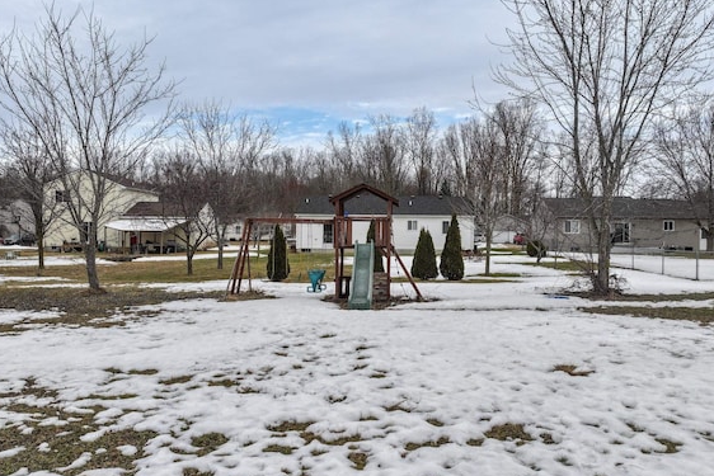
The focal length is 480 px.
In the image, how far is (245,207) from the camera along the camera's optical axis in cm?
2359

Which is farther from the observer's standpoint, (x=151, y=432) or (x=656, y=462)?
(x=151, y=432)

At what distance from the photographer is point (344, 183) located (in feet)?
184

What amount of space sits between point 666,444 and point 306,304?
8.23 meters

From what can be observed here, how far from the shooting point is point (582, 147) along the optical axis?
512 inches

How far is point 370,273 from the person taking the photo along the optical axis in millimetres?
11163

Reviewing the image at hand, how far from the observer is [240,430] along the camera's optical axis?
391 cm

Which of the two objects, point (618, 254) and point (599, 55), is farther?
point (618, 254)

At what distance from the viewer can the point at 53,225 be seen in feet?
134

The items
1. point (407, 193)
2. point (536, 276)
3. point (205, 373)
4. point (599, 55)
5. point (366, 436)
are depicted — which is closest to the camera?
point (366, 436)

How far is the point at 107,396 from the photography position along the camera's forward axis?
190 inches

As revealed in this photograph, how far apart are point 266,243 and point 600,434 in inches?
2102

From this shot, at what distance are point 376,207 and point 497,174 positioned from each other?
16.2 metres

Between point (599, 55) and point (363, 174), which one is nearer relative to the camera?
point (599, 55)

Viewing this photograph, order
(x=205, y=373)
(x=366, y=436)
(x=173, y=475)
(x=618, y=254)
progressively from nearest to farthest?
(x=173, y=475), (x=366, y=436), (x=205, y=373), (x=618, y=254)

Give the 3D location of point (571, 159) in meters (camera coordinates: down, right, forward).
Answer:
(-2.20, 5.99, 13.20)

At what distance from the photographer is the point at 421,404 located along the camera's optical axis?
4406mm

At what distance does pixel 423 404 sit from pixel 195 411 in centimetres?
210

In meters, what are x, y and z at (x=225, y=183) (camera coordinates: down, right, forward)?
(-2.35, -5.65, 20.70)

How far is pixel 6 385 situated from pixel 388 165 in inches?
1971

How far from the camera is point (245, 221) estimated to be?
12741mm

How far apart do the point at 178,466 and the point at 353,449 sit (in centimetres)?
123

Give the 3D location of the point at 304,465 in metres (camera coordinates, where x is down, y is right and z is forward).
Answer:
(1.59, -0.37, 3.31)
